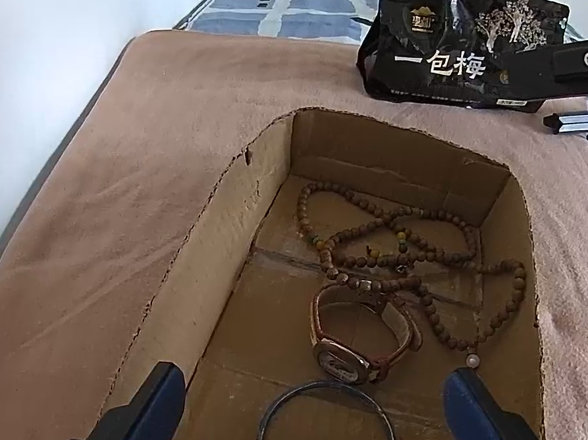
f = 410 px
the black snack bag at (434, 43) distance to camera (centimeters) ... 36
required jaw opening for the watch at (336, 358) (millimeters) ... 60
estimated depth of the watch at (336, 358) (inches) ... 8
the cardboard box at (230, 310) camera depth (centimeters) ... 24
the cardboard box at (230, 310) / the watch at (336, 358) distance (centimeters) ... 7
